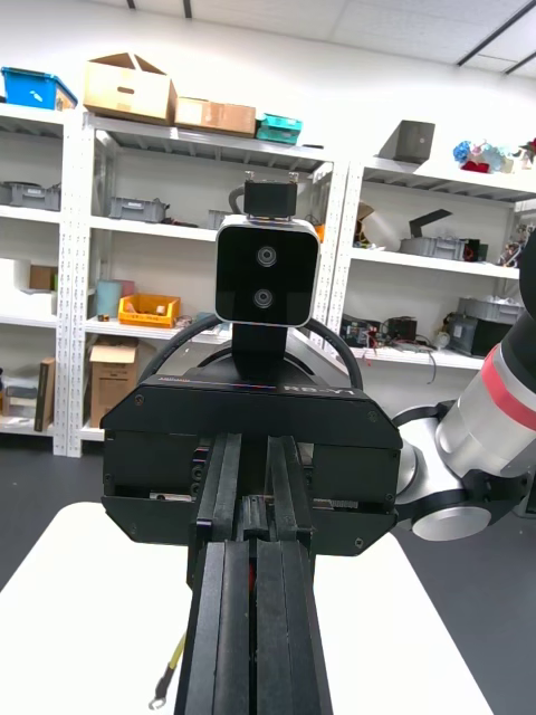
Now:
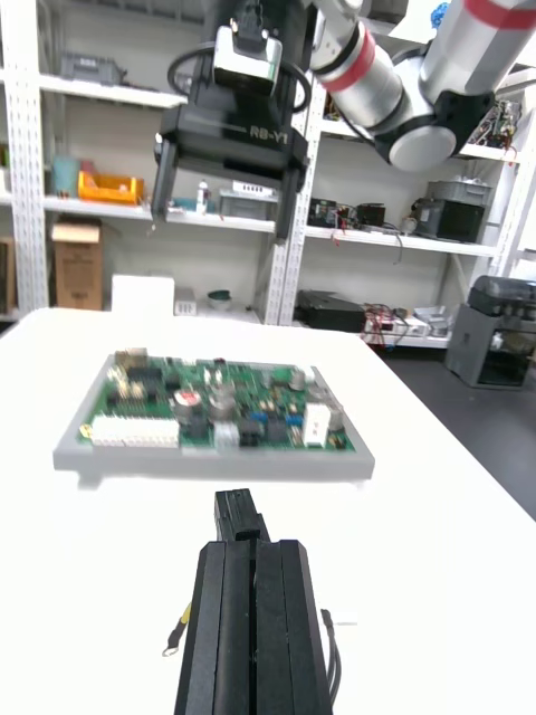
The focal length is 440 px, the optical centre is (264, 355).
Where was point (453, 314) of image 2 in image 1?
hidden
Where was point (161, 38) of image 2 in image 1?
[202, 177]
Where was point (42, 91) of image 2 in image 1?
[92, 228]
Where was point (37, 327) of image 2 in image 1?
[60, 539]
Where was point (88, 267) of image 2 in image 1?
[123, 384]
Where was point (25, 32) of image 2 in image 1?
[82, 184]
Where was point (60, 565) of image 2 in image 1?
out of view
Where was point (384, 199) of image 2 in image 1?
[416, 312]
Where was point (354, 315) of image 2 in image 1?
hidden
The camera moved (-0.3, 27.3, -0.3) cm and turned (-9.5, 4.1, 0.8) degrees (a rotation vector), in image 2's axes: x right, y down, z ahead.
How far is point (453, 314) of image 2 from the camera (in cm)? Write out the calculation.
In image 1: hidden, so can't triangulate
Estimated depth ≈ 311.0 cm
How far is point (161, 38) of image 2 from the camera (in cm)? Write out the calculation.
In image 1: (202, 177)
Lens distortion: too large to triangulate
Estimated depth ≈ 247.1 cm
